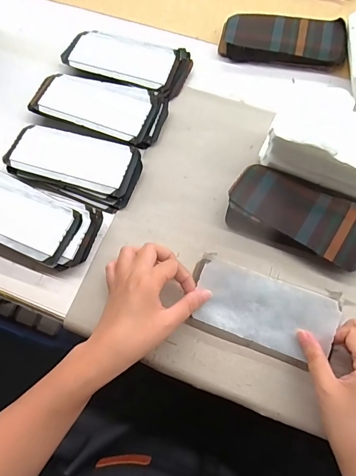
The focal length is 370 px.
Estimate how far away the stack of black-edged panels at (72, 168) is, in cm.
47.3
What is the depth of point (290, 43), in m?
0.527
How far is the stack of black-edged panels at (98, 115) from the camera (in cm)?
50.9
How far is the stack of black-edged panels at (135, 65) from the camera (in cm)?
53.9
